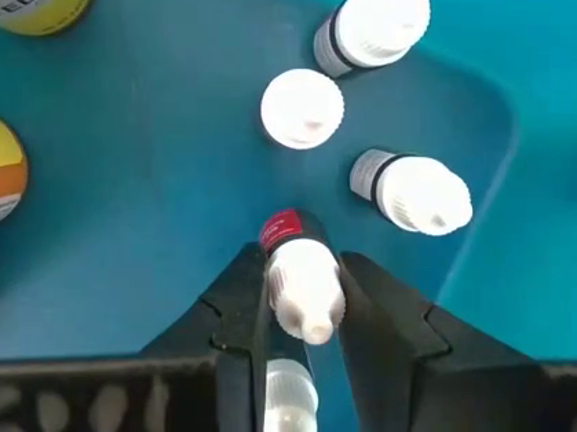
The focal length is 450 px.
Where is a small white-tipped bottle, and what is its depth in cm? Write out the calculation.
Location: (375, 26)
Edge pixels: (344, 2), (400, 57)
Span in pixels = √((400 - 344)² + (57 - 2)²) = 78 px
True span ≈ 1.7 cm
Distance from the camera = focal length · true span / span in pixels = 450 · 1.7 / 78 = 9.8 cm
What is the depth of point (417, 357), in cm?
6.1
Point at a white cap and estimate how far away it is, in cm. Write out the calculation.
Location: (300, 106)
Edge pixels: (265, 90), (338, 127)
Span in pixels = √((338 - 265)² + (127 - 90)²) = 82 px
True span ≈ 1.7 cm
Distance from the camera = focal length · true span / span in pixels = 450 · 1.7 / 82 = 9.3 cm
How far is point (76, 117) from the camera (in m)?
0.13
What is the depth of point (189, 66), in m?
0.13
